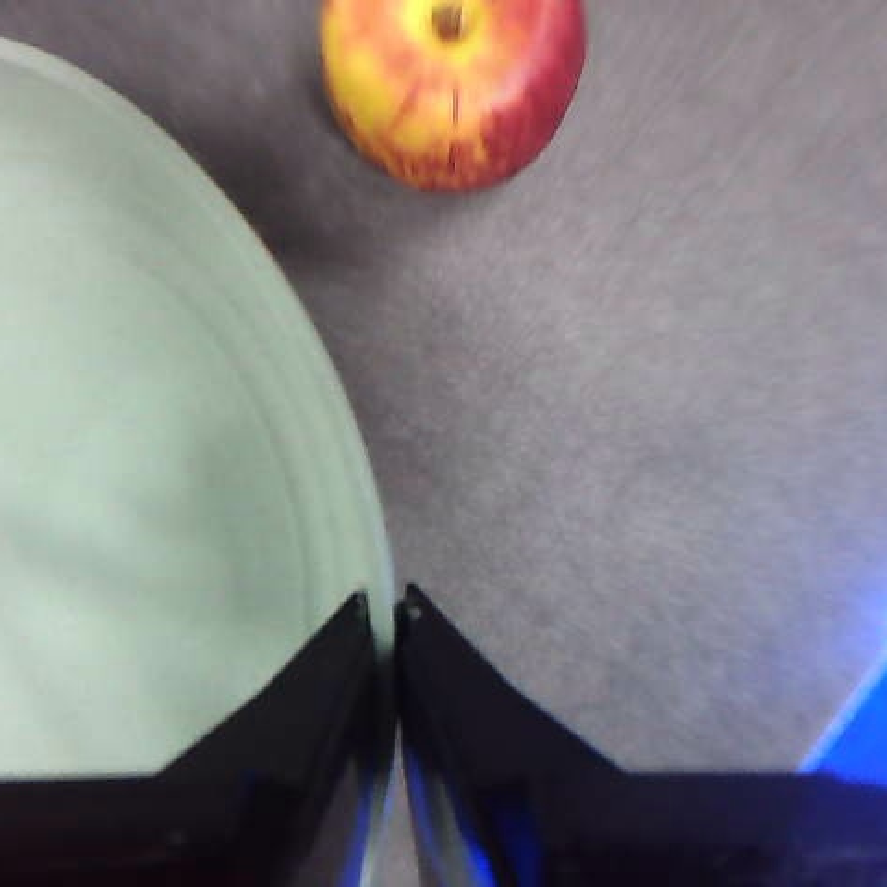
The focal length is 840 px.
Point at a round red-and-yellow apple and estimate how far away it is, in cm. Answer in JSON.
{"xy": [449, 91], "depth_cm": 20.2}
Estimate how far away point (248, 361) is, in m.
0.162
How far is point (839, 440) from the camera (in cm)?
23.8
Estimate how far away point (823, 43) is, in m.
0.243
